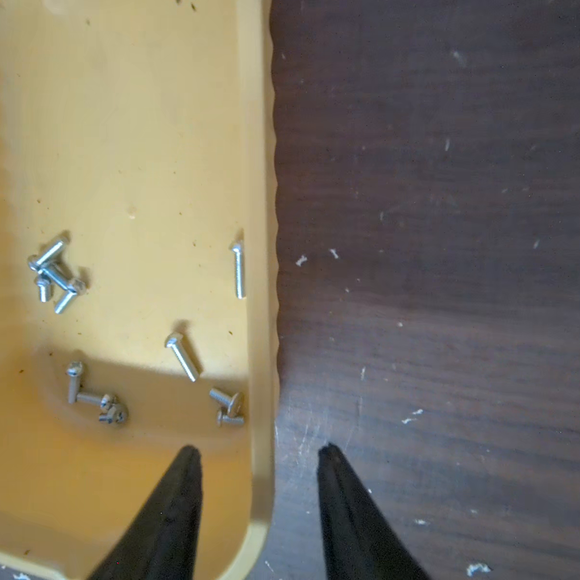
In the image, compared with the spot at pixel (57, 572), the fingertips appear higher.
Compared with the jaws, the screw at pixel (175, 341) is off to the left.
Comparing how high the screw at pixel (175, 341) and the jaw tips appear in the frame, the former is higher.
